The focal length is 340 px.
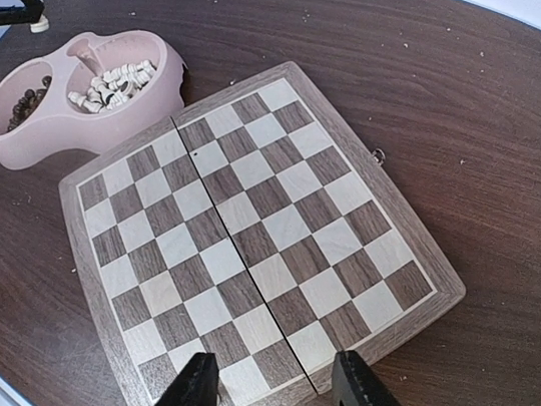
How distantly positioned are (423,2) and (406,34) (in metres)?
0.096

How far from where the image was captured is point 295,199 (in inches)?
11.14

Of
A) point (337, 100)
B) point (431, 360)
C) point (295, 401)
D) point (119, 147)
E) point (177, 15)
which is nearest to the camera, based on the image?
point (295, 401)

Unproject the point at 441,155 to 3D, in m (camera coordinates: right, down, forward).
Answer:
(0.174, -0.046, 0.314)

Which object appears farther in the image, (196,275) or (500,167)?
(500,167)

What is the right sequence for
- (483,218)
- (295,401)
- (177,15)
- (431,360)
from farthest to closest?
(177,15) > (483,218) > (431,360) > (295,401)

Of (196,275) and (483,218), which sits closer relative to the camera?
(196,275)

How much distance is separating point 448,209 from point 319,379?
192mm

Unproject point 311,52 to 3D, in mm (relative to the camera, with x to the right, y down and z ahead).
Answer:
(49, -180, 380)

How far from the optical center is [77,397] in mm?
251

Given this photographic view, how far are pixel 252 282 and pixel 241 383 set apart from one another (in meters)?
0.080

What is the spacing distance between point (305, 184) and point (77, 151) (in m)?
0.269

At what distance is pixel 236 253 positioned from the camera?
0.269 metres

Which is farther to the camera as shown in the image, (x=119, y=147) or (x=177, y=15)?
(x=177, y=15)

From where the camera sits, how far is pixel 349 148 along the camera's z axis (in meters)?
0.298

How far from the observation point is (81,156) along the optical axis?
0.351m

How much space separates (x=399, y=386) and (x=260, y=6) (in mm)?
482

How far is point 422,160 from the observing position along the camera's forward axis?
1.028 ft

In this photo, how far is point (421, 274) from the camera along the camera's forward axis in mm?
250

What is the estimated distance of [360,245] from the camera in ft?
0.865

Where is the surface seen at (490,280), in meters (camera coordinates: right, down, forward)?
(0.201, 0.073, 0.263)

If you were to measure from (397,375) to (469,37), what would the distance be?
43.0 centimetres

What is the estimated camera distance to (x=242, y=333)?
245mm
